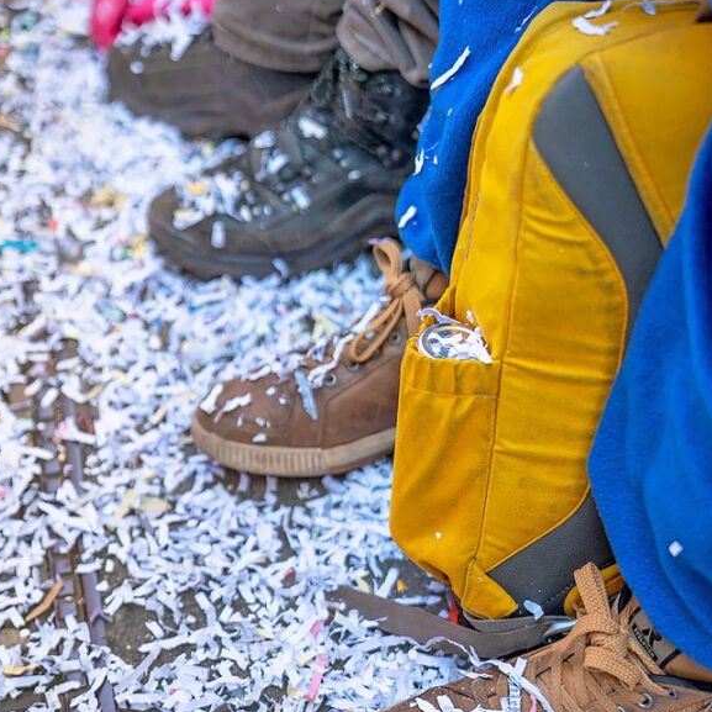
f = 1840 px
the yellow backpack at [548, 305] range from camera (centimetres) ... 111.2
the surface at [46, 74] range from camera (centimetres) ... 184.0
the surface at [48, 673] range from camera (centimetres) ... 130.9
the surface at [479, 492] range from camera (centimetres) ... 120.8
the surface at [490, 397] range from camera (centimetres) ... 116.1
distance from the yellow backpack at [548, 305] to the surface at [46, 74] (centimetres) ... 89.5
